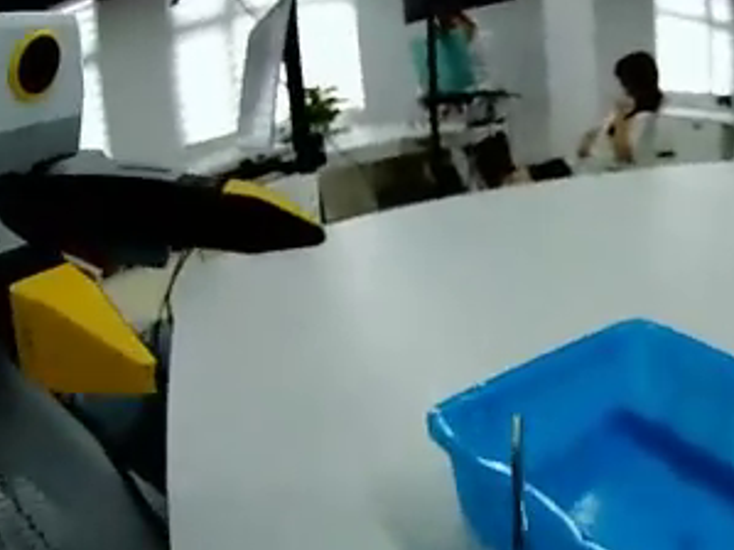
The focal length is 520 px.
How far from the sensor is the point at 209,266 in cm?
66.4

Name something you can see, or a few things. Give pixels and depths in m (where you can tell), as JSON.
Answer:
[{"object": "blue container", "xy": [713, 487], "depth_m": 0.164}, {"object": "tweezers", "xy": [516, 511]}]

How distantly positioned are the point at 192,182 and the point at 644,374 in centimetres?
21.4

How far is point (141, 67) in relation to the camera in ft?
12.073

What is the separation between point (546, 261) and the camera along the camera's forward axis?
462 millimetres

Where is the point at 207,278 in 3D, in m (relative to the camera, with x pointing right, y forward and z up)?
(-0.197, 0.615, 0.001)

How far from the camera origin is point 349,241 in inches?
25.05

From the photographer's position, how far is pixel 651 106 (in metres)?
1.887

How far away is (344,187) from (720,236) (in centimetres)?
278.0

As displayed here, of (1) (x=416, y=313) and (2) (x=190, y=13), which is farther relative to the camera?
(2) (x=190, y=13)

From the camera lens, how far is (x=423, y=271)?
19.07 inches

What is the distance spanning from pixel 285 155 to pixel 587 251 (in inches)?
18.64

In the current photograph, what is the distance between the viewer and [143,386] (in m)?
0.112

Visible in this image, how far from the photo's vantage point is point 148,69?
370.2 centimetres

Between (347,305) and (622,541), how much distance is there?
31.2cm

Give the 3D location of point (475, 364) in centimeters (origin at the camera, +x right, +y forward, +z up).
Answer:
(6.6, 30.8, -5.5)

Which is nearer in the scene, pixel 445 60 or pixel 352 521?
pixel 352 521

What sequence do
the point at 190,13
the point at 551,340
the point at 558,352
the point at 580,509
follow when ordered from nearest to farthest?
the point at 580,509, the point at 558,352, the point at 551,340, the point at 190,13
